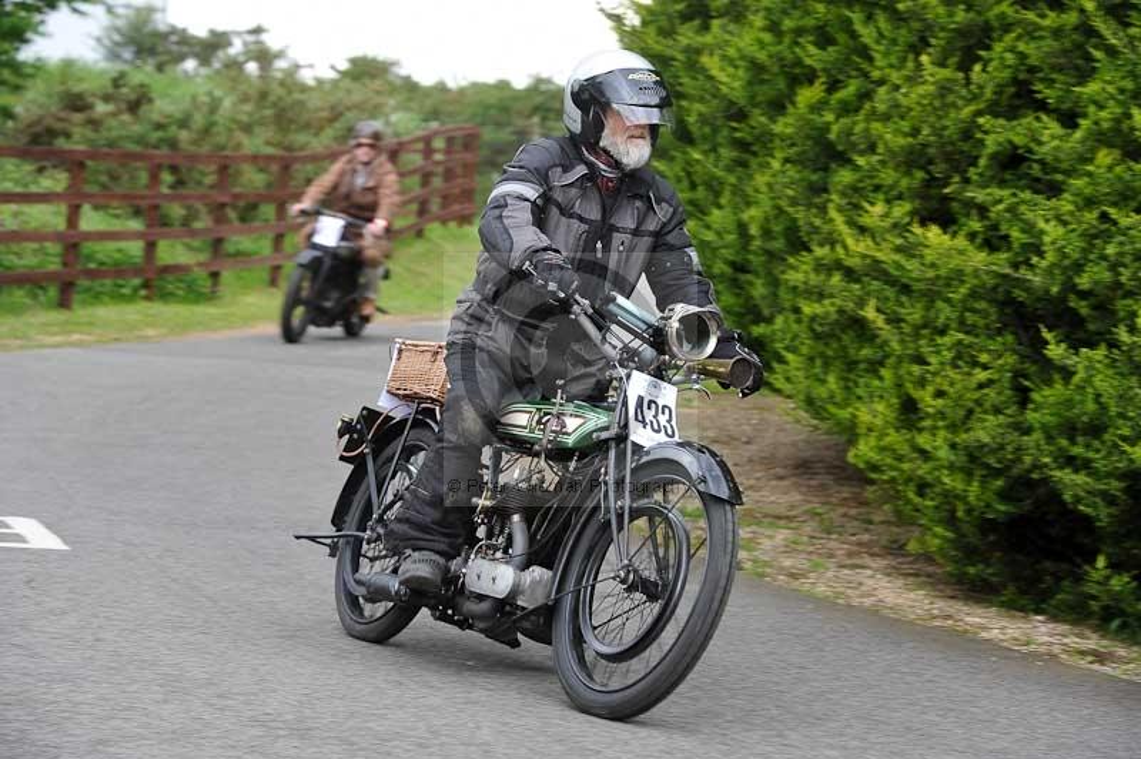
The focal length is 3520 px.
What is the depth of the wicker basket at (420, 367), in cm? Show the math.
Opposite edges: (417, 340), (417, 401)
True size ≈ 23.8 cm
Size in pixels = 401 - 340 = 61 px
Depth = focal length * true size / size in pixels = 3520 * 23.8 / 61 = 1373.4 cm
